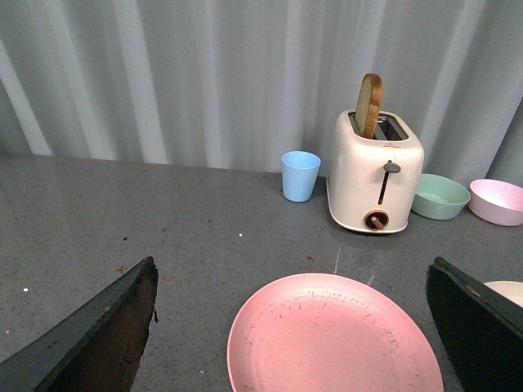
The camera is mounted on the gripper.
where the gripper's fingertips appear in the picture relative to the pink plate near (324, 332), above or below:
above
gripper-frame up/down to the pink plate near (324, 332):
0.277 m down
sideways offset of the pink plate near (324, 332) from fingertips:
0.070 m to the right
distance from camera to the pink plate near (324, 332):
0.406 m
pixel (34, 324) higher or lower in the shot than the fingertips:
lower
